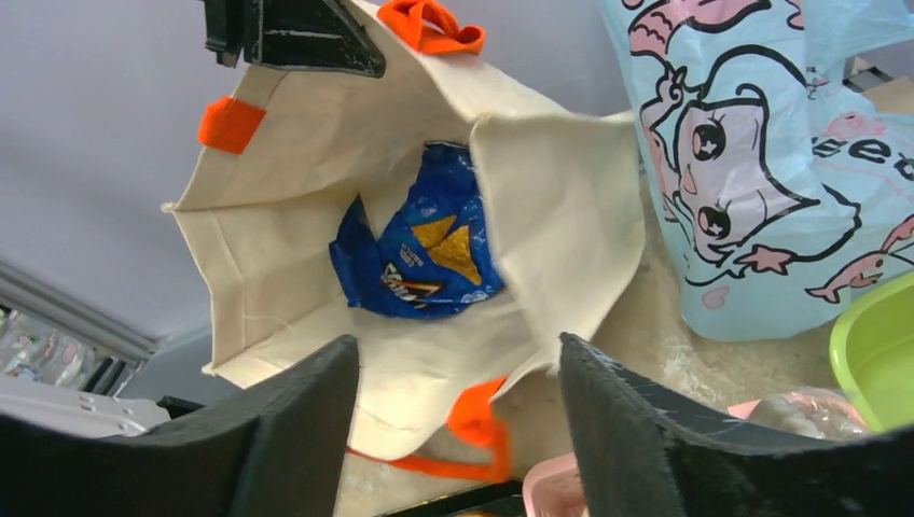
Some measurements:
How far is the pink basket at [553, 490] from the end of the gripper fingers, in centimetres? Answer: 23.0
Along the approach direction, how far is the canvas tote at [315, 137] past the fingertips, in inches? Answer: 10.2
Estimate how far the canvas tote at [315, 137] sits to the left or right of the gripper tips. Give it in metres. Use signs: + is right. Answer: -0.122
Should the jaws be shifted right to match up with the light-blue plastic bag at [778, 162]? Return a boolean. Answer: True
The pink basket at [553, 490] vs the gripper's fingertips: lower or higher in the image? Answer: Lower
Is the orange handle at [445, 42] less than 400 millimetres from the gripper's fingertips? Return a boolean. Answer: True
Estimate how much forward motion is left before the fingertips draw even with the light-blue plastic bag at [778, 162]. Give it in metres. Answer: 0.151
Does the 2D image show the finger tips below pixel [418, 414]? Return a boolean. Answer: False
